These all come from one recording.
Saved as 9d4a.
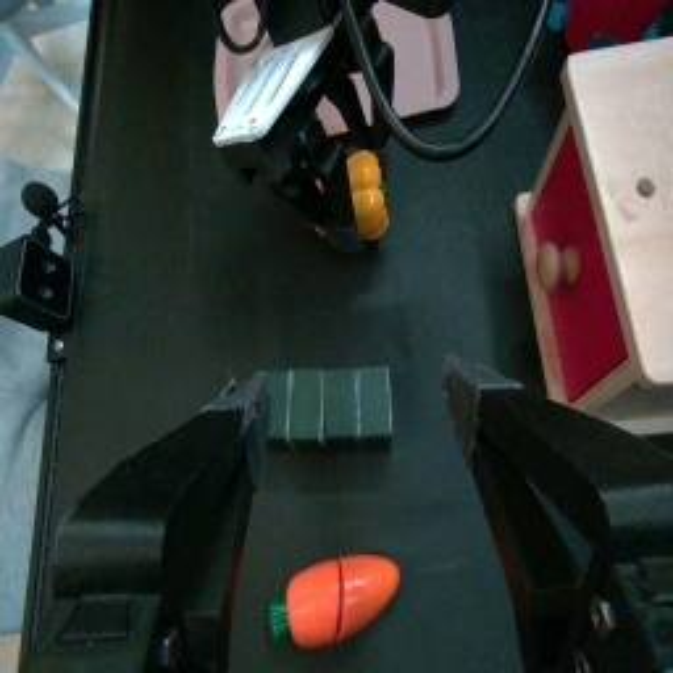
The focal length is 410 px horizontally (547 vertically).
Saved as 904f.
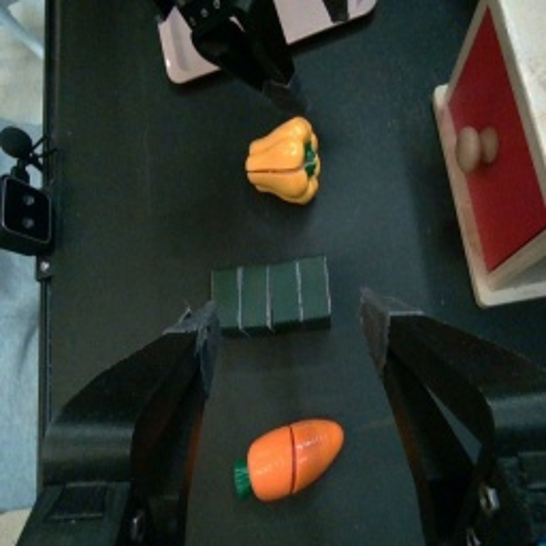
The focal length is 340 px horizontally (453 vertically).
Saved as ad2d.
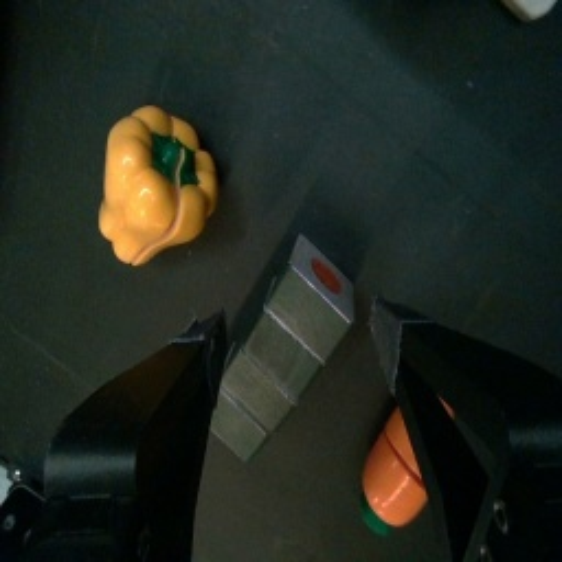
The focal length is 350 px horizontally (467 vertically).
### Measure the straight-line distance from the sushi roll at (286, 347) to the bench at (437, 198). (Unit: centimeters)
Best guess: 9.4 centimetres.

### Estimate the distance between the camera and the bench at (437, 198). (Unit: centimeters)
Around 17.2 centimetres.

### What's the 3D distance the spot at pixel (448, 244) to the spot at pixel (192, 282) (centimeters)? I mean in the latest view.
About 14.6 centimetres, straight-line.

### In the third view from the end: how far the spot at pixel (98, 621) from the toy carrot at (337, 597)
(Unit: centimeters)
Close to 19.5 centimetres.

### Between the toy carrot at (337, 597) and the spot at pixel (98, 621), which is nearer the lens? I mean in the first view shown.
It's the spot at pixel (98, 621).

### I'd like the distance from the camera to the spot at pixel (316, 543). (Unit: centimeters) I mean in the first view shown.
About 27.9 centimetres from the camera.

